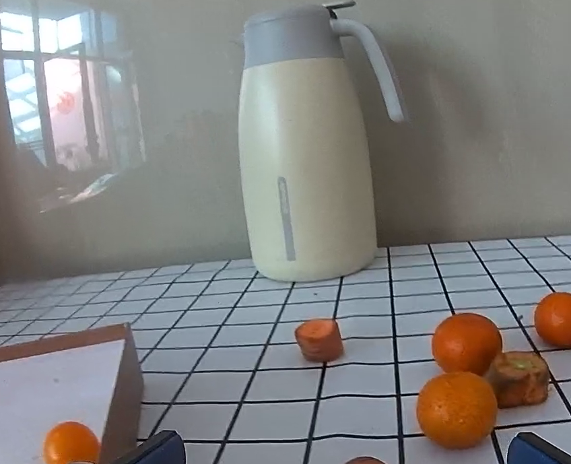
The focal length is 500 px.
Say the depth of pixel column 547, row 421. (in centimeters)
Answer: 21.9 cm
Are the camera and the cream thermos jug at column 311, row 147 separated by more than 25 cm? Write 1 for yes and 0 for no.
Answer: 1
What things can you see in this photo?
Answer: A thermos jug, some orange fruits, a couple of cut chunks of food and part of a box are on a checked tablecloth.
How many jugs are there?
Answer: Just one
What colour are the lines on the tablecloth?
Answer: Black
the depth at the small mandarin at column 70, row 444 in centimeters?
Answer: 21.9 cm
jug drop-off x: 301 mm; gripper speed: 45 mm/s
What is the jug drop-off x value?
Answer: The jug drop-off x value is 301 mm.
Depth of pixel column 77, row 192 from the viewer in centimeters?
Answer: 67.3 cm
